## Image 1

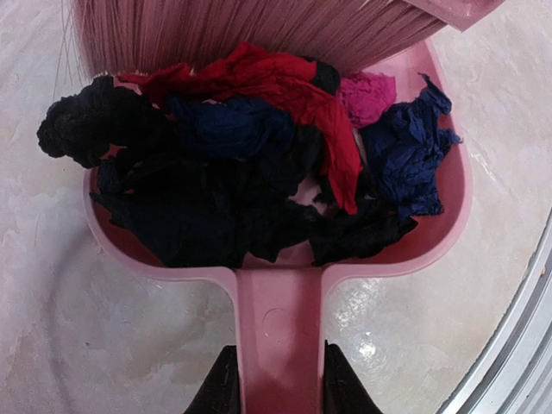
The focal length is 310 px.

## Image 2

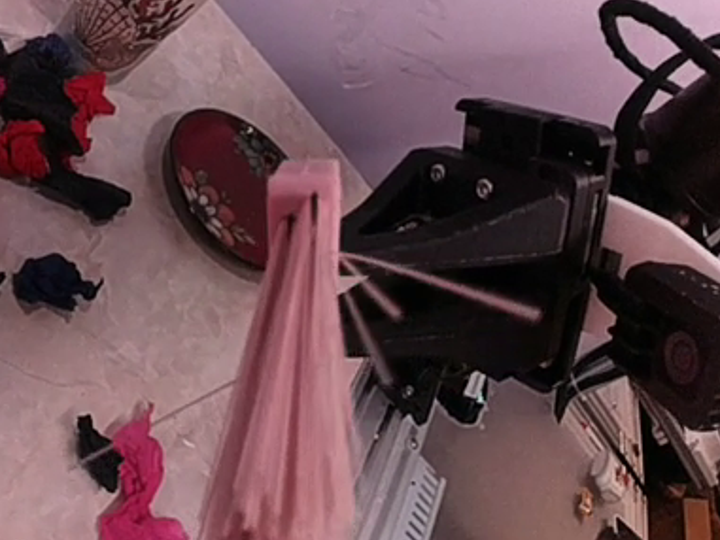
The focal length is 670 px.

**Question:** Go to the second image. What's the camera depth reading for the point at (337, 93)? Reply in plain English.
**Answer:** The point at (337, 93) is at a depth of 78.8 cm.

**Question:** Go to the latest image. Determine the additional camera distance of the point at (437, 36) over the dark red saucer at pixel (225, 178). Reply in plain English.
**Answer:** Behind the dark red saucer at pixel (225, 178), at a greater camera distance, sits the point at (437, 36), by 18.3 cm.

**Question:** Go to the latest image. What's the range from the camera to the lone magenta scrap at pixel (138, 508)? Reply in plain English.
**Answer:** As far as I can tell, the lone magenta scrap at pixel (138, 508) is 33.5 cm from the camera.

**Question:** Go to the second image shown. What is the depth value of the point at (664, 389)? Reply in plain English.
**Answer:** The camera's distance to the point at (664, 389) comes out to 17.5 cm.

